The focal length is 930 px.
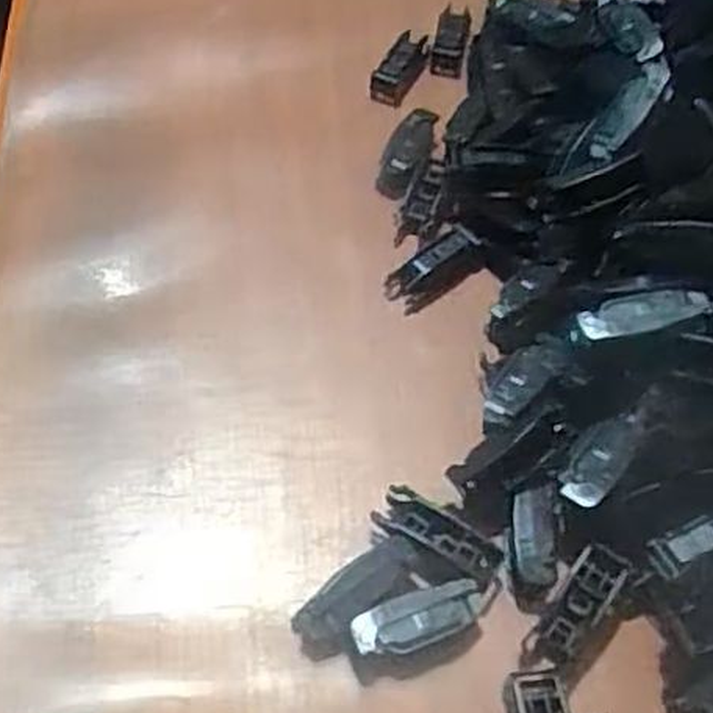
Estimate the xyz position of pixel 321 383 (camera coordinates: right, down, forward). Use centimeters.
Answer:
(-1.6, 1.2, 39.9)

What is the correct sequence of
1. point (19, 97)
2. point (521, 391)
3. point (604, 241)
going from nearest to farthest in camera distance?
point (521, 391), point (604, 241), point (19, 97)

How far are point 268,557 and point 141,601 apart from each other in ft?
0.160

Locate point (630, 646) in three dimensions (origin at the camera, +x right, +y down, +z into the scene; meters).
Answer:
(0.098, 0.104, 0.346)

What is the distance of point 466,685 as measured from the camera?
333mm

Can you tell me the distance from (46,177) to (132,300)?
0.313 feet

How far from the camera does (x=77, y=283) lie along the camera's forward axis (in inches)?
16.23

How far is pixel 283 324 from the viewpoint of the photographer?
41.2 centimetres

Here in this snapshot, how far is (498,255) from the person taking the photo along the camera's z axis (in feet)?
1.415

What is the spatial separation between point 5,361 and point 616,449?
249 millimetres

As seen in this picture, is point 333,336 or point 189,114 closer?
point 333,336

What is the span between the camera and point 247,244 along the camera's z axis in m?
0.434

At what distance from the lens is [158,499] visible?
36.1cm

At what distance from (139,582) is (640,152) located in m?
0.278

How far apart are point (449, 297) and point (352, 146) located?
0.351ft

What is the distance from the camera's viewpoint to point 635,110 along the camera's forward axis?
42.0 cm

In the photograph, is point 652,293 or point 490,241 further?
point 490,241

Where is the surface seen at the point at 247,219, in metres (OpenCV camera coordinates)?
(-0.053, -0.066, 0.444)

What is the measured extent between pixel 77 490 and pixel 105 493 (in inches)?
0.44

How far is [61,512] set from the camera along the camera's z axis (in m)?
0.353

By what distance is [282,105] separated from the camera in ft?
1.631

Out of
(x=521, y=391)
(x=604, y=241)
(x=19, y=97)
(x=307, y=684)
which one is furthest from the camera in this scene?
(x=19, y=97)

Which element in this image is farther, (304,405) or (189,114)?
(189,114)
